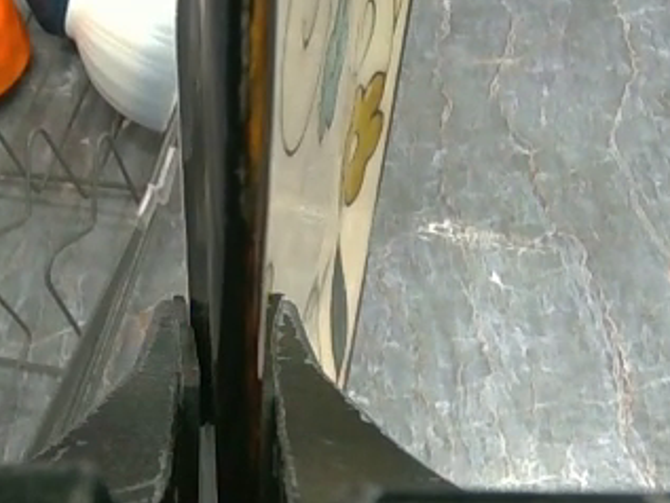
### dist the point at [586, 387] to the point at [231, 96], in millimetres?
Close to 352 mm.

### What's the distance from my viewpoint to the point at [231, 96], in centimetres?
About 8 cm.

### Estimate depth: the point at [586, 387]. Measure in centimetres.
The depth is 40 cm.

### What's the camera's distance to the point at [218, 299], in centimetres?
Somewhere near 10 cm.

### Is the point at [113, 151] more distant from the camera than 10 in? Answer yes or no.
Yes

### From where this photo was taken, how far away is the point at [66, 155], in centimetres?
About 48 cm from the camera.

